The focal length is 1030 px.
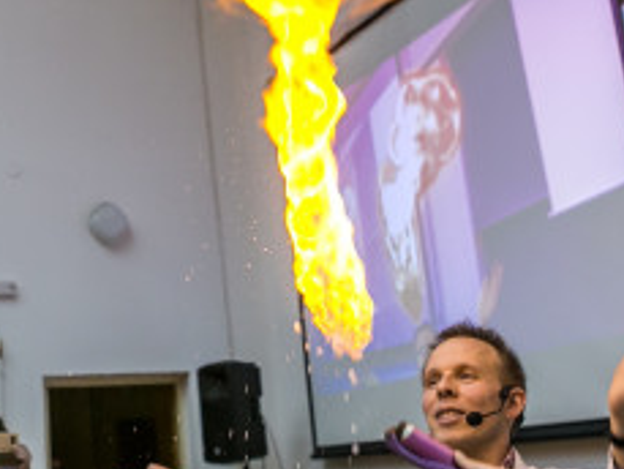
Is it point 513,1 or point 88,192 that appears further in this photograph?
point 88,192

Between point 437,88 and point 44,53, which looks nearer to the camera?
point 437,88

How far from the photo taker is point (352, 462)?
21.0 ft

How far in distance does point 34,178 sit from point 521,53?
146 inches

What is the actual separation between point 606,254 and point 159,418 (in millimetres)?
4214

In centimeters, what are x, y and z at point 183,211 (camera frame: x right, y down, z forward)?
(-95, -17, 763)

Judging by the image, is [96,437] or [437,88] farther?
[96,437]

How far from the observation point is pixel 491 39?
16.7ft

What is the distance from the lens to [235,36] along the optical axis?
775 centimetres

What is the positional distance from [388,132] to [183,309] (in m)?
2.36

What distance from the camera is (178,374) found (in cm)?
737

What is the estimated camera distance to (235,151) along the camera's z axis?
25.2ft

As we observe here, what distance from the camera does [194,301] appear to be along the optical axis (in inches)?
297

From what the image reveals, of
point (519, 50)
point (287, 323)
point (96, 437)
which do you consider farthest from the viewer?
point (96, 437)

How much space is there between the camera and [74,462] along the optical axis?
970 cm

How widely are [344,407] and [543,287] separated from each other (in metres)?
1.91

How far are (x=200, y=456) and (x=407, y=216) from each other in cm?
269

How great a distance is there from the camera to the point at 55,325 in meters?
7.02

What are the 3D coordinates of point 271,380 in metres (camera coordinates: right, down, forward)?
(-0.31, 1.03, 7.49)

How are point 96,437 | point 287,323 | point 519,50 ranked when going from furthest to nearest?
point 96,437 → point 287,323 → point 519,50

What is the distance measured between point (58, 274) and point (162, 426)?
1464 millimetres

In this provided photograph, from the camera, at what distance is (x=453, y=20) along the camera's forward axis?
212 inches

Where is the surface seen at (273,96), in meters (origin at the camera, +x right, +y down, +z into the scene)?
(-0.26, -0.92, 6.88)
